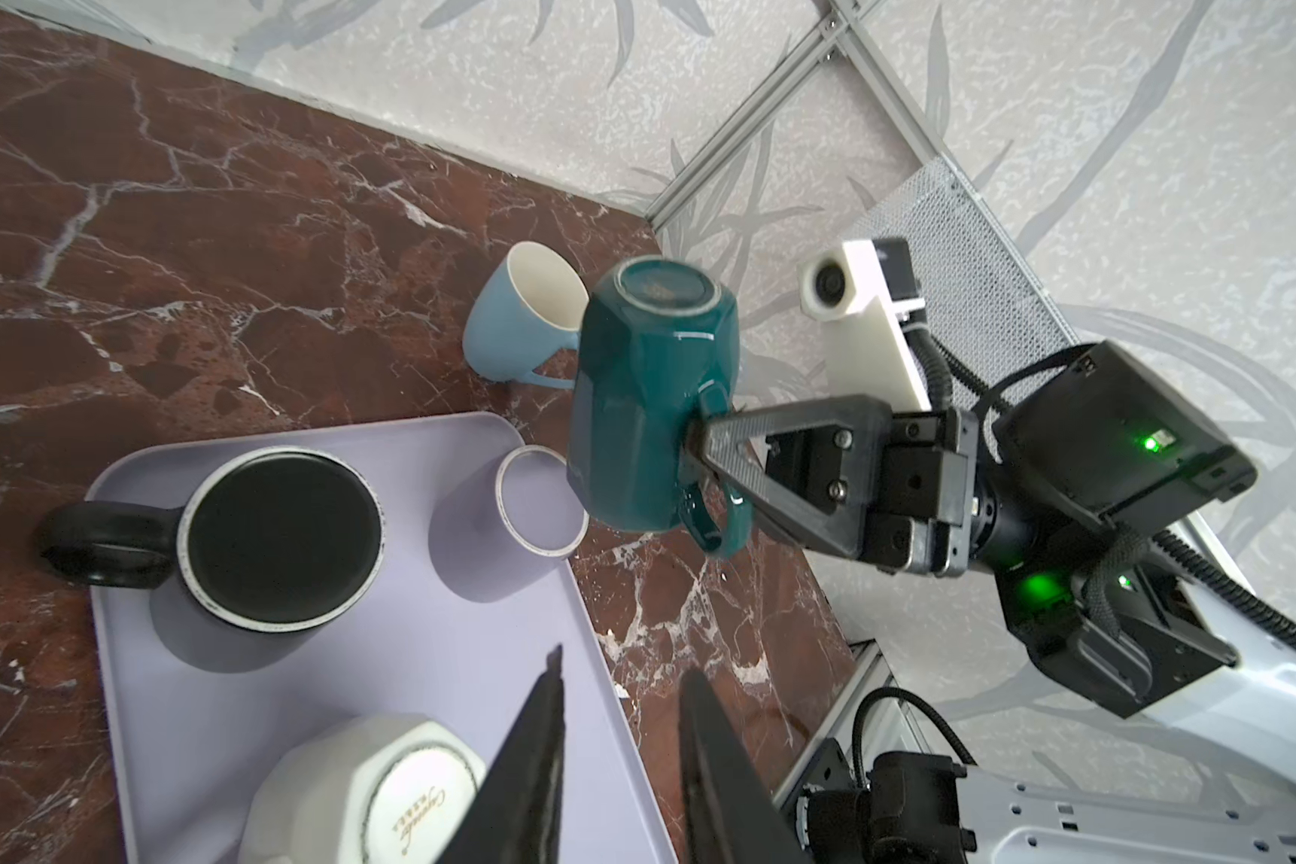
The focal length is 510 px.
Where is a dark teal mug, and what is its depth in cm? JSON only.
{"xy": [661, 320], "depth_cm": 20.3}
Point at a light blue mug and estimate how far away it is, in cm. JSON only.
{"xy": [527, 313], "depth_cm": 39.5}
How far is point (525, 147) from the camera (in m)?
0.683
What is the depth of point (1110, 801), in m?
0.352
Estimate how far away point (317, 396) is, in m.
0.359
